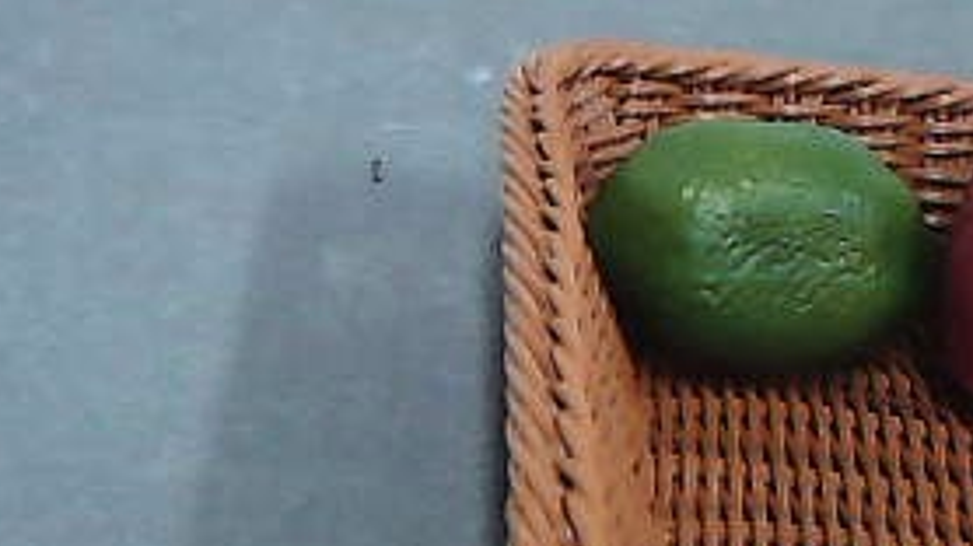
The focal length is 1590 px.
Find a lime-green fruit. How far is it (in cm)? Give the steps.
Location: (764, 250)
Edges: (759, 120), (759, 369)
Size in pixels = 369 - 120 = 249 px
Actual size ≈ 5.6 cm
Depth = focal length × actual size / size in pixels = 1590 × 5.6 / 249 = 35.8 cm
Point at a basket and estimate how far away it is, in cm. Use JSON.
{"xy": [694, 516], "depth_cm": 32.7}
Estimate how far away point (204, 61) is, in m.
0.521
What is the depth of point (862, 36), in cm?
63.0
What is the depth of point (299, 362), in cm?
38.0
